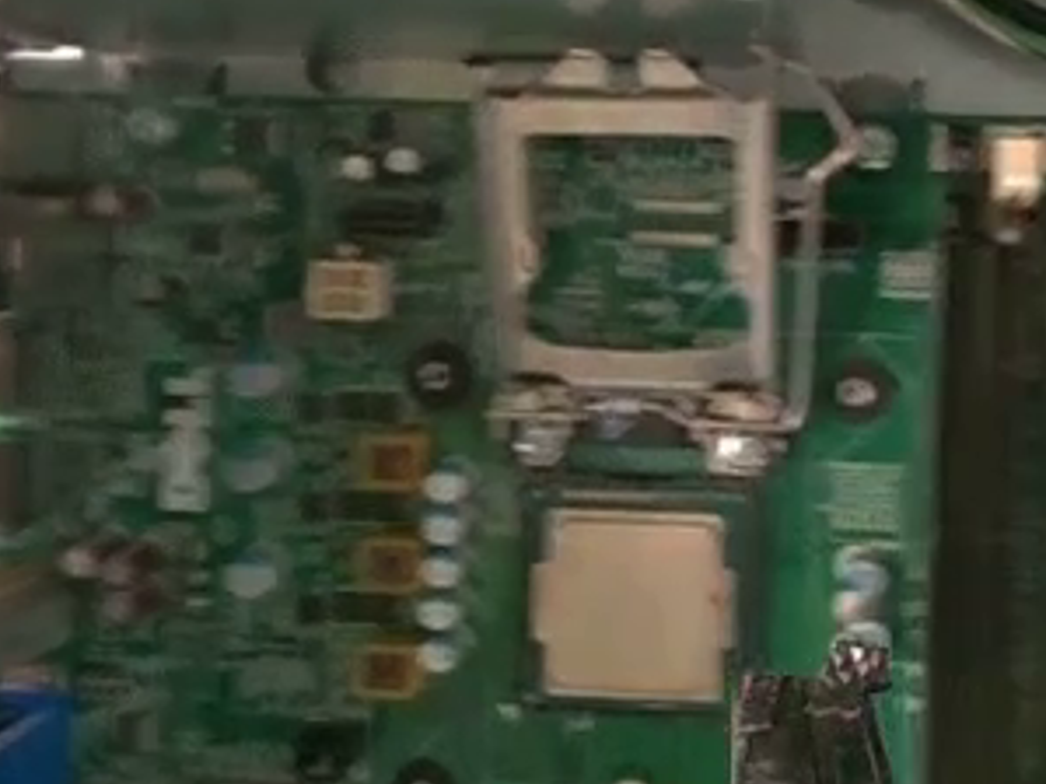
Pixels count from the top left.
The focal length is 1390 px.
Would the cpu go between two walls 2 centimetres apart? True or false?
False
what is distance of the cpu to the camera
24.0 centimetres
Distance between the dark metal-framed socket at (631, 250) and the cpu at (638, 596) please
6.0 centimetres
